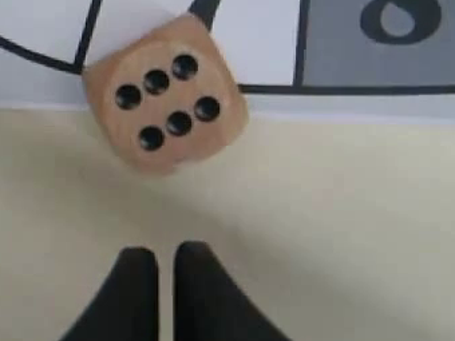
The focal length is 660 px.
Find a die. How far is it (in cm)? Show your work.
Pixel: (169, 106)
Endpoints: (107, 136), (228, 67)
Span in pixels = sqrt((228 - 107)^2 + (136 - 67)^2) = 139 px
Physical span: about 2.9 cm
Depth = focal length * physical span / span in pixels = 660 * 2.9 / 139 = 13.8 cm
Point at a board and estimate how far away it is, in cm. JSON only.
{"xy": [341, 0], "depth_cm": 16.0}
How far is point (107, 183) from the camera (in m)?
0.168
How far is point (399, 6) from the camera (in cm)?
16.0
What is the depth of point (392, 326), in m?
0.173
